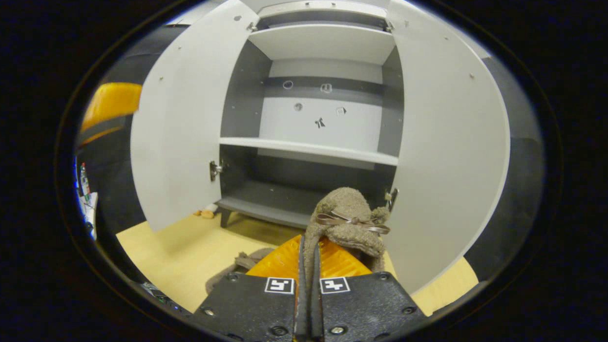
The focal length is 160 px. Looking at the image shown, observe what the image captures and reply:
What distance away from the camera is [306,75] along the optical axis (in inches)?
21.70

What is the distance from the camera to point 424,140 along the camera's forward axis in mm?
195

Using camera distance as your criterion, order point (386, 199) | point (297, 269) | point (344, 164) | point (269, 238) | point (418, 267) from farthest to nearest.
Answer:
point (344, 164), point (269, 238), point (386, 199), point (418, 267), point (297, 269)

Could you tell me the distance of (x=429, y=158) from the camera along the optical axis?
0.179m

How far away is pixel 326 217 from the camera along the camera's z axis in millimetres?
137

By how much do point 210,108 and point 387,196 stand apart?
19.37 inches

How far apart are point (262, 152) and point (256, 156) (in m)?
0.030

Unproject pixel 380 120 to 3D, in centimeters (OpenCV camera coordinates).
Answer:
(29.6, -22.4, 52.7)

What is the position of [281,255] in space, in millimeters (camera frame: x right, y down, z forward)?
(-18, 73, 103)

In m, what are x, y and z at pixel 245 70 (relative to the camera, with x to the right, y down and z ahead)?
(-0.205, -0.399, 0.411)

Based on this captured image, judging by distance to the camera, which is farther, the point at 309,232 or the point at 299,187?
the point at 299,187

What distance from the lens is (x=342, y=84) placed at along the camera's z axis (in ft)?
1.732

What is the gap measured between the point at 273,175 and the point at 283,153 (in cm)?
11.2

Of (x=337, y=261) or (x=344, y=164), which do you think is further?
(x=344, y=164)

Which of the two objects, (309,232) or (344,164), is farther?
(344,164)

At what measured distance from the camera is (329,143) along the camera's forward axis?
59.7 centimetres

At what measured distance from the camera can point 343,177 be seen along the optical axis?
1.852 feet

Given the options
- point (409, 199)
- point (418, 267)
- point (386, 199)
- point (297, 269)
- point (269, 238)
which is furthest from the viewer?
point (269, 238)

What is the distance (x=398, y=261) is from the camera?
185mm

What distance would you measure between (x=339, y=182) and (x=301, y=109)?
36.5 centimetres

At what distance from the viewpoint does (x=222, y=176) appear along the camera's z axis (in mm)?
425

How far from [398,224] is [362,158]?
0.564ft

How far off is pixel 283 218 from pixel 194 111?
360 millimetres
